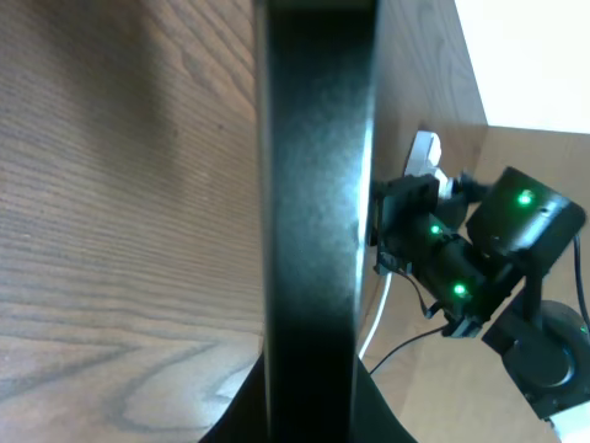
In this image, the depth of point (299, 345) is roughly 5.5 cm.
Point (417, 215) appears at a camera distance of 35.8 cm.
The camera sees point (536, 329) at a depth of 26.1 cm.
